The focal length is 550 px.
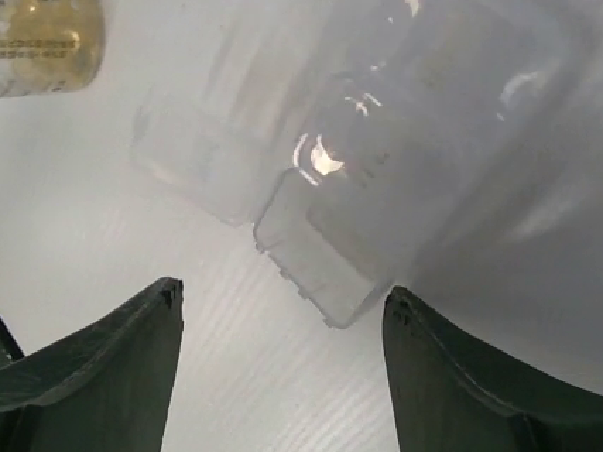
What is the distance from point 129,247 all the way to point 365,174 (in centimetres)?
12.2

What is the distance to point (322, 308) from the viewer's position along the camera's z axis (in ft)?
0.569

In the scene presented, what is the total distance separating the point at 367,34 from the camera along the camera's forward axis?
141 millimetres

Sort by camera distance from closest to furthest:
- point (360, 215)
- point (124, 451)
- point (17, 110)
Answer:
point (124, 451), point (360, 215), point (17, 110)

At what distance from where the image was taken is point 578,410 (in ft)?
0.214

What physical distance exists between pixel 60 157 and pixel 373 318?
0.167 meters

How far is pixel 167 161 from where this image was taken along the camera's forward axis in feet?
0.665

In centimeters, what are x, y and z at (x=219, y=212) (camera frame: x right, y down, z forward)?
(-2.9, -0.5, 19.2)

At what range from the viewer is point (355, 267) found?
0.162 metres

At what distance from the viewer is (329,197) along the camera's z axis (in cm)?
16.1

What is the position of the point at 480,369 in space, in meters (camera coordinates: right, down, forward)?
(0.028, 0.022, 0.087)

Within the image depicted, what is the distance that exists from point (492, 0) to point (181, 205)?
0.126m

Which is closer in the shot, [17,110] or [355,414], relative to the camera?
[355,414]

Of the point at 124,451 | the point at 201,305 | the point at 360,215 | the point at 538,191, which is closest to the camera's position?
the point at 124,451

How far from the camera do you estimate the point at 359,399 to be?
17.3 cm

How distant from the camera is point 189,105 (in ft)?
0.616

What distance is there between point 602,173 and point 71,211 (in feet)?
0.717

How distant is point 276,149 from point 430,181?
0.051 m

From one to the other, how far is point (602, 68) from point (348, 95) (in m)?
0.061

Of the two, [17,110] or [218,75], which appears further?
[17,110]

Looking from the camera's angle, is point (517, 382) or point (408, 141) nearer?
point (517, 382)

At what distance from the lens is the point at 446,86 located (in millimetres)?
132

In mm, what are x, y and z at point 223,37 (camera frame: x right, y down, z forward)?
(-24, -59, 171)
